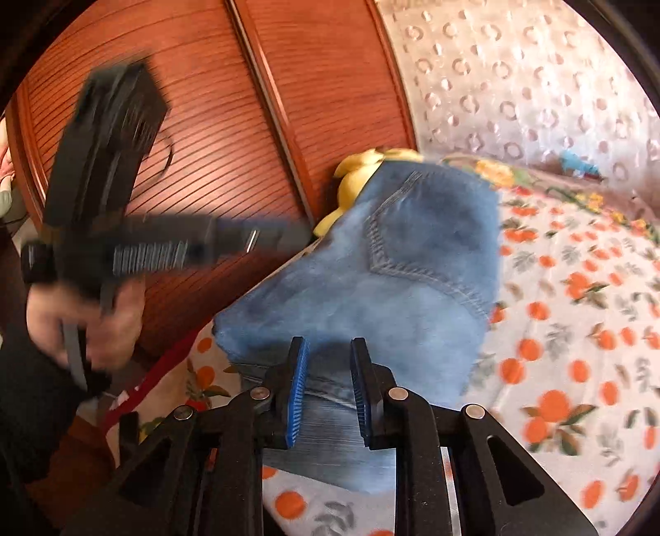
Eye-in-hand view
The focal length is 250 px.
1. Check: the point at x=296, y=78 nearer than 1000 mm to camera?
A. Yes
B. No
A.
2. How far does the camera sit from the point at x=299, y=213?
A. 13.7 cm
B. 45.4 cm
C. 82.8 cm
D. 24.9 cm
C.
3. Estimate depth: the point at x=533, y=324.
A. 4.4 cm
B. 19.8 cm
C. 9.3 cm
B.
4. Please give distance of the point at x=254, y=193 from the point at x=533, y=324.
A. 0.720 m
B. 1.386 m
A.
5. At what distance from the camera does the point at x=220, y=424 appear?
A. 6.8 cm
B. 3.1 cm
A.
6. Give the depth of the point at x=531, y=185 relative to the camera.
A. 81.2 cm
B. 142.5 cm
A.
